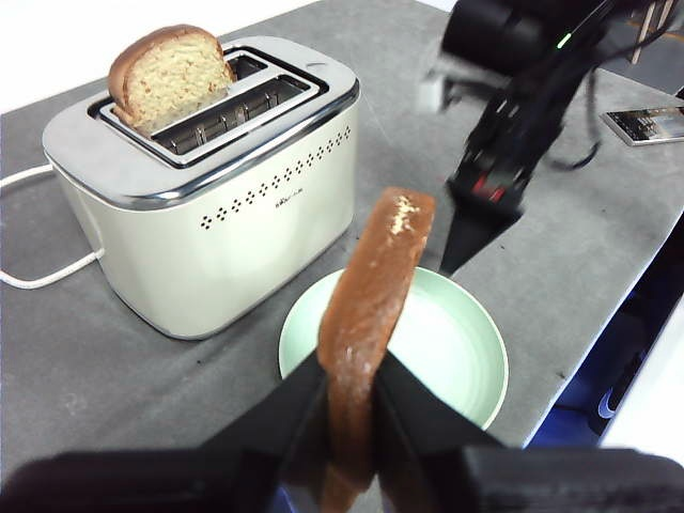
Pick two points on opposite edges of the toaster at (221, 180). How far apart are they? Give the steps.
Actual size ≈ 25.2 cm
Endpoints: (91, 245), (356, 114)
Apparent size = √((356 - 91)² + (245 - 114)²) = 296 px
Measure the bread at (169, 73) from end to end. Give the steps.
Actual size ≈ 9.7 cm
Endpoints: (115, 101), (220, 48)
Apparent size = √((220 - 115)² + (101 - 48)²) = 118 px
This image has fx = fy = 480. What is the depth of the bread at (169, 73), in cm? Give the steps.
Distance from the camera = focal length × actual size / apparent size = 480 × 9.7 / 118 = 39.5 cm
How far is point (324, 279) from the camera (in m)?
0.49
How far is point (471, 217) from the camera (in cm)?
39.5
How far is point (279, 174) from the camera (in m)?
0.38
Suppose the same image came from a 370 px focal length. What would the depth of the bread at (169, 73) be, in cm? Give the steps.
Distance from the camera = focal length × actual size / apparent size = 370 × 9.7 / 118 = 30.4 cm
